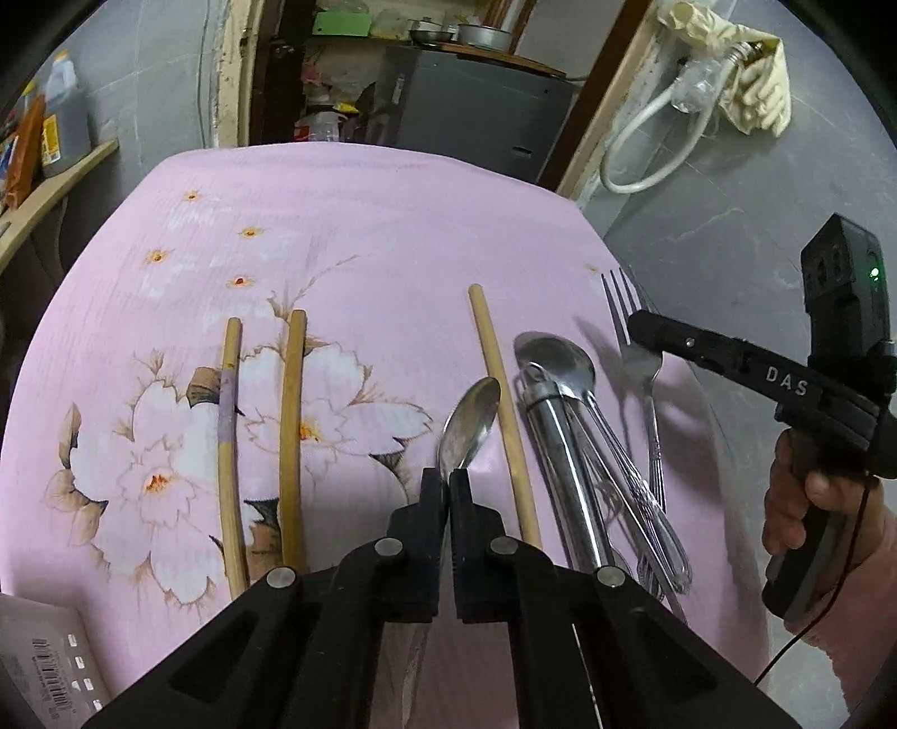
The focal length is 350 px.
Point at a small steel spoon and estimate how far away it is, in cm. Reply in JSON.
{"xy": [470, 427], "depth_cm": 14.2}
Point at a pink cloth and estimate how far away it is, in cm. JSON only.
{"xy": [365, 224], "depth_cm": 20.8}
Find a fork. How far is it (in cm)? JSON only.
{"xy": [641, 361], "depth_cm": 16.4}
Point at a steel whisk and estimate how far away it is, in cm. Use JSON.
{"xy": [567, 466], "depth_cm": 14.1}
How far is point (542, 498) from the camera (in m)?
0.144
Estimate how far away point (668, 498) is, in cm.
16.1
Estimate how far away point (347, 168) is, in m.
0.235
